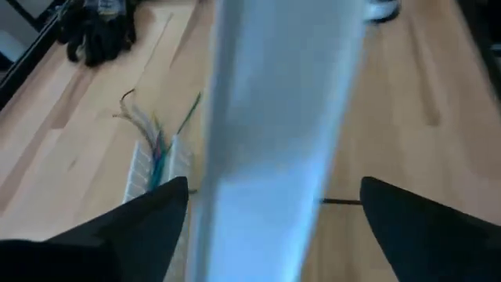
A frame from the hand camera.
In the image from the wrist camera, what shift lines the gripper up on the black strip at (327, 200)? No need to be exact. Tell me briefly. 72 millimeters right and 99 millimeters down should do it.
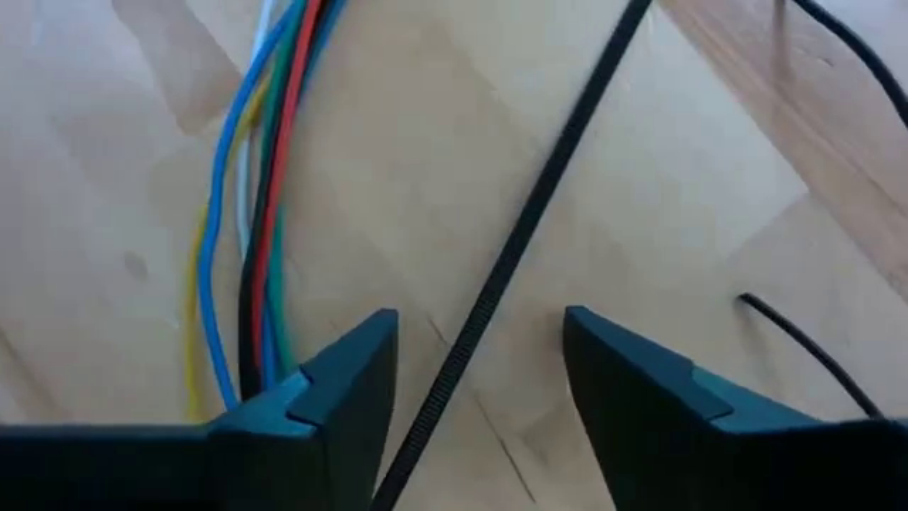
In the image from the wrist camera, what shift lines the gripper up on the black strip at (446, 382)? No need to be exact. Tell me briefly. 12 millimeters left and 11 millimeters down should do it.
